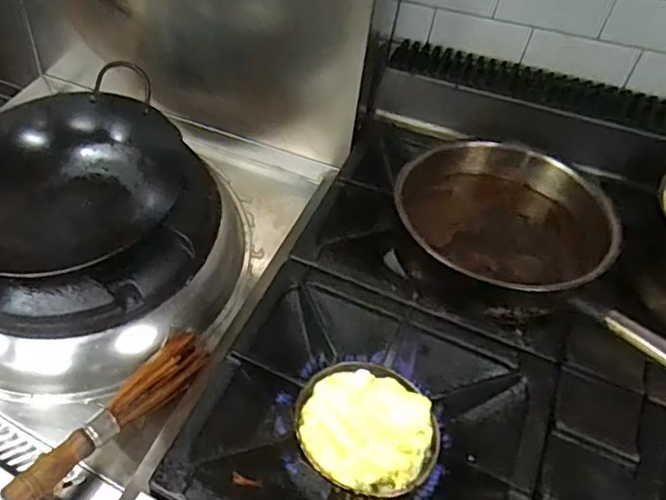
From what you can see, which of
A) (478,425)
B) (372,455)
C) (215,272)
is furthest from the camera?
(215,272)

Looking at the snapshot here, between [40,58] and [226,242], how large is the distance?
1.843 feet

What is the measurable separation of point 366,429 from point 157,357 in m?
0.27

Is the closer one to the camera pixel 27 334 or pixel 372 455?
pixel 372 455

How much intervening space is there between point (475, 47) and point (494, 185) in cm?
24.1

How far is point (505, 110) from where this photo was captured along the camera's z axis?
940 mm

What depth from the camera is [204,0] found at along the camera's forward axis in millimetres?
947

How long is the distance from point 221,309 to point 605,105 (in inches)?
22.73

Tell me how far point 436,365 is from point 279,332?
0.17 metres

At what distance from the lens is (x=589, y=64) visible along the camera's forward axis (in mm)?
883

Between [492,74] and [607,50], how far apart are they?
0.14 metres

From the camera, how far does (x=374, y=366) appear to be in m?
0.60

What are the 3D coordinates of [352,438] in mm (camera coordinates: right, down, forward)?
(13, 162, 547)

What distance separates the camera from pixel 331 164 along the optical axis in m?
0.96

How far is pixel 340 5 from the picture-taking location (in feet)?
2.95

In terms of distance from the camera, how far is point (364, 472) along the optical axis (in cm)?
53.7

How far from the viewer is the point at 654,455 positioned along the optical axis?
63.7cm

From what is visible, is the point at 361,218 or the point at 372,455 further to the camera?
the point at 361,218

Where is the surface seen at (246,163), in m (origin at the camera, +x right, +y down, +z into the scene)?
(-0.146, -0.144, 0.996)

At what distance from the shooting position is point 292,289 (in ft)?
2.28

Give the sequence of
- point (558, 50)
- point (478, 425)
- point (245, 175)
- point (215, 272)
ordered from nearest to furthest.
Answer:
point (478, 425)
point (215, 272)
point (558, 50)
point (245, 175)

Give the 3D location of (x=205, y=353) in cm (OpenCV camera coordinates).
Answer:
(-15.7, 12.7, 73.0)
